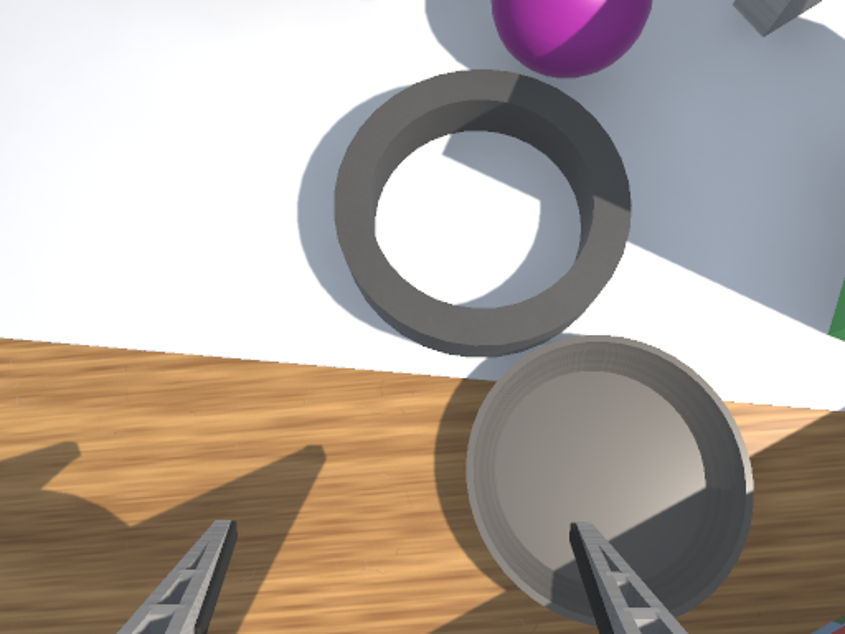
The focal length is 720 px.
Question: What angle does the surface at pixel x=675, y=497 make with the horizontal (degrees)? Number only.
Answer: 0

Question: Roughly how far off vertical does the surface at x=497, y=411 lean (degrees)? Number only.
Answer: 32

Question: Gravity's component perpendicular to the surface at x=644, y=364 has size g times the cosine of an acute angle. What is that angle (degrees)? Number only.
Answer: 58

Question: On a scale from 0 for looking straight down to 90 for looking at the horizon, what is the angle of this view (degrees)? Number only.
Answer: 13

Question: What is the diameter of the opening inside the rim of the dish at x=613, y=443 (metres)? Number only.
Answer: 0.084

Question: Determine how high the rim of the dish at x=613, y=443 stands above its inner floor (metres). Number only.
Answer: 0.013

